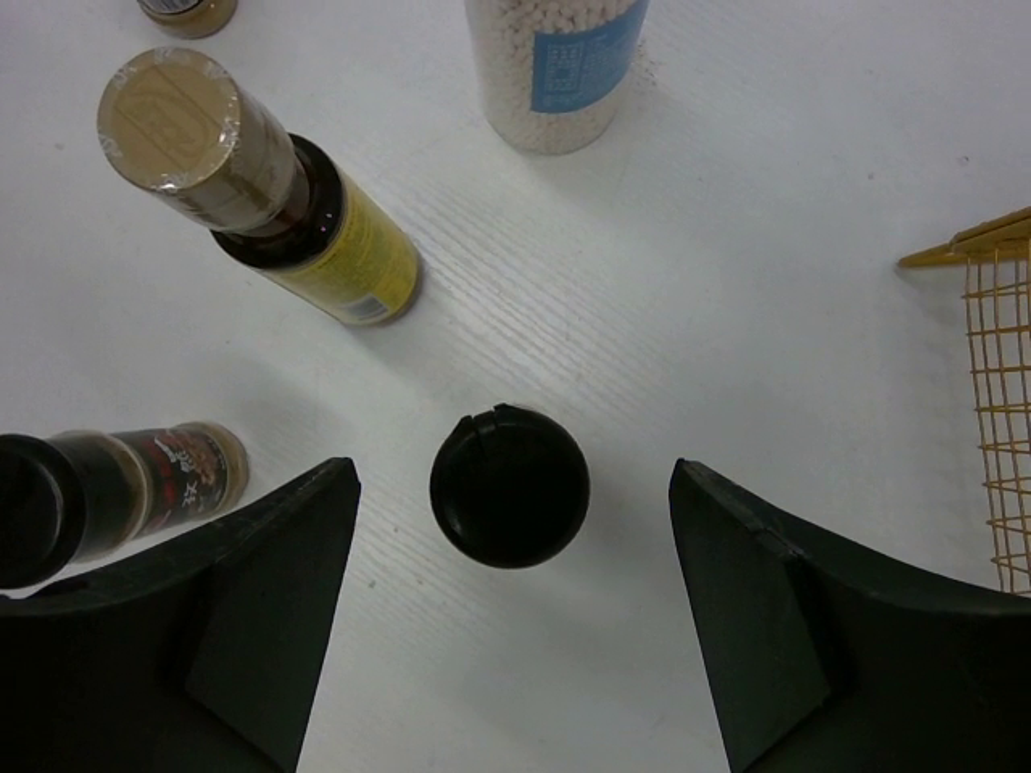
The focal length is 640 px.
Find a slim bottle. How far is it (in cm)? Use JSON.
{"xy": [184, 132], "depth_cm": 11.5}
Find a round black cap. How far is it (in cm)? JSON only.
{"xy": [509, 482], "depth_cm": 15.8}
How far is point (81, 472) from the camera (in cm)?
16.7
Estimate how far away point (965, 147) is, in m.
0.26
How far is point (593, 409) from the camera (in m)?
0.26
